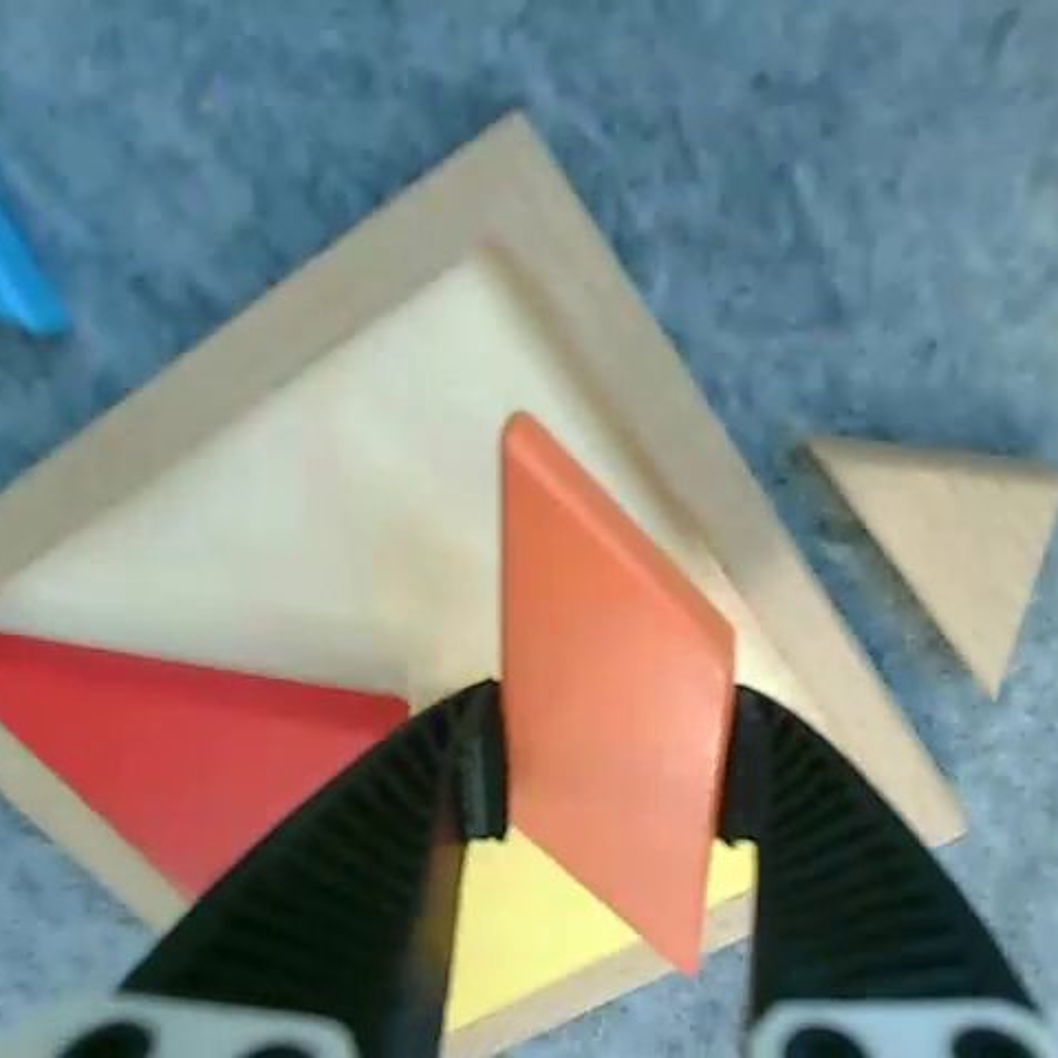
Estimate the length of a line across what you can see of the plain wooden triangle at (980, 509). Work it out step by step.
Physical size ≈ 2.3 cm
Edges: (898, 570), (1040, 465)
Apparent size = √((1040 - 898)² + (570 - 465)²) = 177 px
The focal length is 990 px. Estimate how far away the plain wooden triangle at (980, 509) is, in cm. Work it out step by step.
Distance = focal length · physical size / apparent size = 990 · 2.3 / 177 = 12.9 cm
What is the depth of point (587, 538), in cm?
10.1
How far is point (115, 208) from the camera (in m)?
0.126
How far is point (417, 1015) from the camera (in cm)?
8.3
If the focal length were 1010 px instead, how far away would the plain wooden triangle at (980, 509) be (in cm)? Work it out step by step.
Distance = focal length · physical size / apparent size = 1010 · 2.3 / 177 = 13.1 cm
